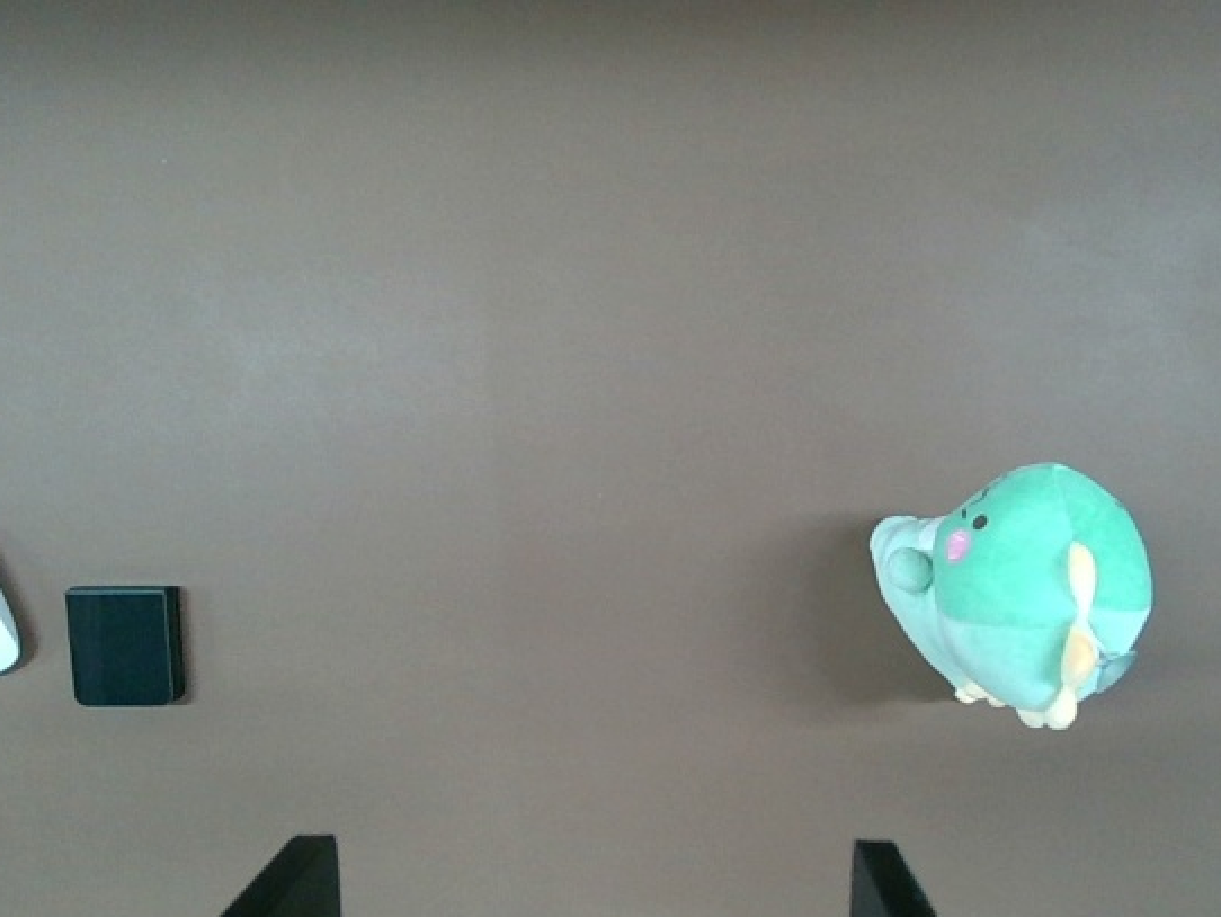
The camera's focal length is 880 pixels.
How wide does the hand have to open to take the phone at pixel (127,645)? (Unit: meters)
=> A grasp on the phone at pixel (127,645) requires a jaw opening of about 0.078 meters.
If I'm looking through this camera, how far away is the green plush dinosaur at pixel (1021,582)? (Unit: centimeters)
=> The camera is separated from the green plush dinosaur at pixel (1021,582) by 41.6 centimeters.
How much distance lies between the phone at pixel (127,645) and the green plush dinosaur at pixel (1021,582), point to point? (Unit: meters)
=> The distance from the phone at pixel (127,645) to the green plush dinosaur at pixel (1021,582) is 0.581 meters.
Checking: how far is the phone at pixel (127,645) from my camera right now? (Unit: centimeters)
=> The range from the camera to the phone at pixel (127,645) is 60.6 centimeters.
